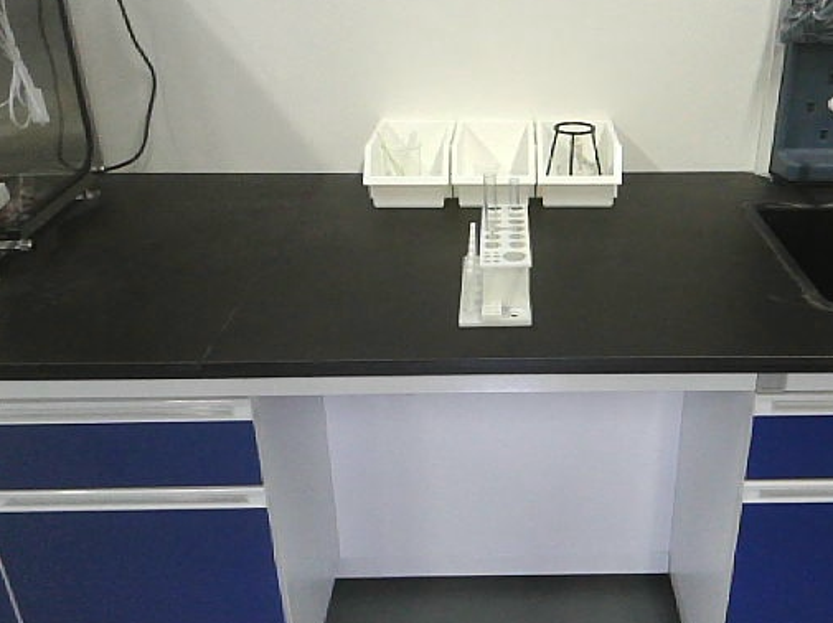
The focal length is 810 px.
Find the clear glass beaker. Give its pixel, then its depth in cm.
(400, 154), 162.6 cm
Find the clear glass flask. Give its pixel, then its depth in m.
(574, 154), 1.603 m
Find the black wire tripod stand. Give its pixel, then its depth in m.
(573, 134), 1.629 m
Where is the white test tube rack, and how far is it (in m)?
(497, 274), 1.092 m
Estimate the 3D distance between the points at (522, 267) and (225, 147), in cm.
89.3
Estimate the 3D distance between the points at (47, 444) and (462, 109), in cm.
94.2
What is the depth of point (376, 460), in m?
1.547
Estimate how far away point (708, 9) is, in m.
1.565
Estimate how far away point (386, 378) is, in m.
1.053
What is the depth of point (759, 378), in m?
1.058
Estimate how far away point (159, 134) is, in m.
1.669
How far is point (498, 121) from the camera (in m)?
1.643
